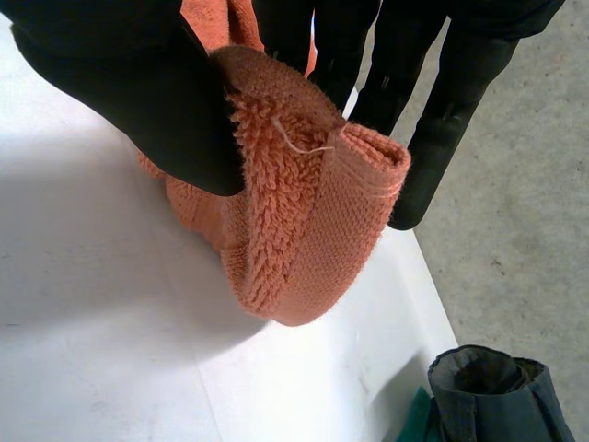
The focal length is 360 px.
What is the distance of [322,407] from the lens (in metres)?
0.25

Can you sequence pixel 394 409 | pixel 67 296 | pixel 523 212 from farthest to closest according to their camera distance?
pixel 523 212
pixel 394 409
pixel 67 296

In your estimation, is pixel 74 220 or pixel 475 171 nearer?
pixel 74 220

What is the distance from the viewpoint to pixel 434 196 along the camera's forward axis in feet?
2.08

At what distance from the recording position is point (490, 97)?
57.7cm

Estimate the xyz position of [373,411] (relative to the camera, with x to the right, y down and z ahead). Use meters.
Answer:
(0.069, 0.162, 0.302)

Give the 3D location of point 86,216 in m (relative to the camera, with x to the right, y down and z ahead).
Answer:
(-0.092, -0.001, 0.162)

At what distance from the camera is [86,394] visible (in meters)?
0.14

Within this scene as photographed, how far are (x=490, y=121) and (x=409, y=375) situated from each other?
0.42m

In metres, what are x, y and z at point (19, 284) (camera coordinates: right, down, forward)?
(-0.100, 0.024, 0.133)

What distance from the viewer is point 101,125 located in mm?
185

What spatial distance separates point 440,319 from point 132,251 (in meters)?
0.55

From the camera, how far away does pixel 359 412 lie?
0.28m

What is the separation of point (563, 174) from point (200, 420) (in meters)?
0.60

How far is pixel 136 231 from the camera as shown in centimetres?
18.0

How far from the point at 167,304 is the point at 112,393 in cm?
4.6

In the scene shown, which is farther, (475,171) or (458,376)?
(475,171)

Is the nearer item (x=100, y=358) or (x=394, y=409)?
(x=100, y=358)

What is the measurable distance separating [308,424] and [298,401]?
16 millimetres

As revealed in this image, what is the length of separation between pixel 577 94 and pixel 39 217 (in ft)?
2.18

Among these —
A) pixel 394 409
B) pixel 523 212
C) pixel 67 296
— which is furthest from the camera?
pixel 523 212

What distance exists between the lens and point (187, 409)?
168 millimetres

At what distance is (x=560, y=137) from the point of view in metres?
0.54
